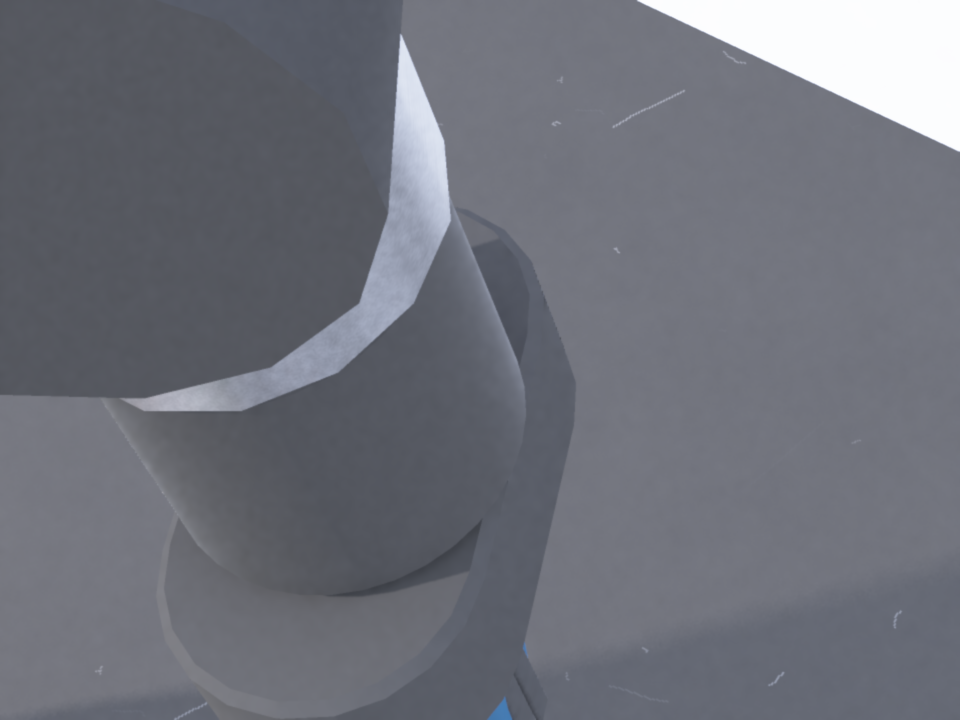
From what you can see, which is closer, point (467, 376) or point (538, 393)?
point (467, 376)

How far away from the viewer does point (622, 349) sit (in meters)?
0.876

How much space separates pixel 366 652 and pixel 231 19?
0.533ft

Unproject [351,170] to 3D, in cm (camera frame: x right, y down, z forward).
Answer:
(-1.5, -2.2, 30.9)

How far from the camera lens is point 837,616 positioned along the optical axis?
2.696 ft

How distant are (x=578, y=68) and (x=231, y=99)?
64.9 cm

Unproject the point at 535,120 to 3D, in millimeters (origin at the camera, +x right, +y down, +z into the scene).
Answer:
(19, -83, 928)

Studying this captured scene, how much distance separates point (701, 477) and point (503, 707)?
0.342 metres

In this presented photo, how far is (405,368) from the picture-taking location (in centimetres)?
39.4

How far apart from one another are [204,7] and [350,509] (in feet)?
0.453

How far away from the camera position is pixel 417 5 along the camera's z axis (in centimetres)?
95.6

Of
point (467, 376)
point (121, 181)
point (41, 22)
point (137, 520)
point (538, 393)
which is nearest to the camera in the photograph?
point (41, 22)

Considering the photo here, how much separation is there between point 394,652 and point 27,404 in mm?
458

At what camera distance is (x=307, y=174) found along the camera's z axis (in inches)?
12.19

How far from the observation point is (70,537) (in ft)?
2.744

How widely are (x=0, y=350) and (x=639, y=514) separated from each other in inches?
20.19

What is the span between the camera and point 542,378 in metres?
0.457

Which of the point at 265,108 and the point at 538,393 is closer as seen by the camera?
the point at 265,108

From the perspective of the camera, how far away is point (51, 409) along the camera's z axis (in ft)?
2.829

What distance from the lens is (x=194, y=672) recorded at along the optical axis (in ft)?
1.425

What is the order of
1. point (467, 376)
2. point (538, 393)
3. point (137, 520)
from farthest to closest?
point (137, 520), point (538, 393), point (467, 376)

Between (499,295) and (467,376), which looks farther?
(499,295)

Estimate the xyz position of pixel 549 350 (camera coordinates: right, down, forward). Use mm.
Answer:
(12, -2, 461)
